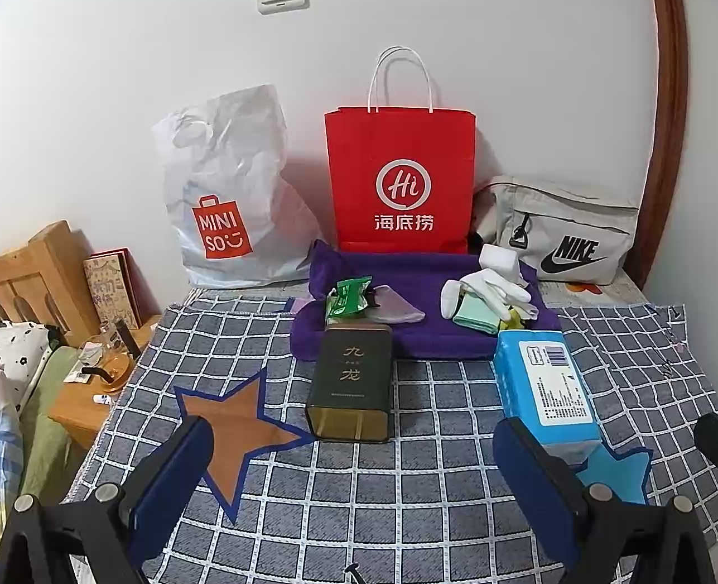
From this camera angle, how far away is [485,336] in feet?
1.318

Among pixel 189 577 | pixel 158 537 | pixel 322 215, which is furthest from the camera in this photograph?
pixel 322 215

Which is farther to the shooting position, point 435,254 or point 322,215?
point 322,215

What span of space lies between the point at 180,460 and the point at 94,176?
2.817 ft

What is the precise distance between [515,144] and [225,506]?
28.52 inches

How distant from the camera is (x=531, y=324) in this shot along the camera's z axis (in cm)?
44.4

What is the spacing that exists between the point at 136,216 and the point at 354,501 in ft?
2.494

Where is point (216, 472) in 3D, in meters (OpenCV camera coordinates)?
(-0.148, 0.183, 0.297)

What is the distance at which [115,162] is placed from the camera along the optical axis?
59.8 cm

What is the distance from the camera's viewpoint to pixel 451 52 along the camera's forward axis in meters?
0.485

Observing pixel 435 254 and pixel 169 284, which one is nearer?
pixel 435 254

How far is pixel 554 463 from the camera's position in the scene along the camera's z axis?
2.93 inches

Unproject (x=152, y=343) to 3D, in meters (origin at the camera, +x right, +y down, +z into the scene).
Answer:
(-0.310, 0.071, 0.442)

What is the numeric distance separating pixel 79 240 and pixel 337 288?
2.512 ft

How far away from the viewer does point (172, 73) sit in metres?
0.500

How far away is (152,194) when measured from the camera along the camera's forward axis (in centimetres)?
64.7

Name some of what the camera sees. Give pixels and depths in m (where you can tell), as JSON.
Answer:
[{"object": "wooden headboard", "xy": [18, 275]}, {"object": "crumpled green packet", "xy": [349, 296], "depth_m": 0.473}, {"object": "small wooden nightstand", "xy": [85, 410], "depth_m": 0.541}, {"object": "purple towel", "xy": [414, 325]}, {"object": "red paper bag", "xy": [400, 174], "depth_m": 0.506}, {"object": "patterned pillow", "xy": [9, 345]}]

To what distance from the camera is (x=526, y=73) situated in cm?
48.9
